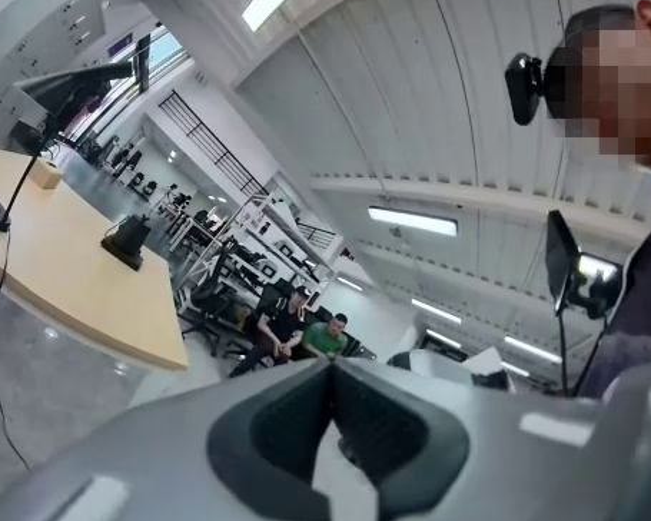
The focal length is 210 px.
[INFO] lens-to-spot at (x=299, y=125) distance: 2.52 m
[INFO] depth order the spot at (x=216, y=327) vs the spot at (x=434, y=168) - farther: The spot at (x=216, y=327)
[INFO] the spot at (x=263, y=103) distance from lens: 2.46 m
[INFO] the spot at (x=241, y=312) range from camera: 2.40 m
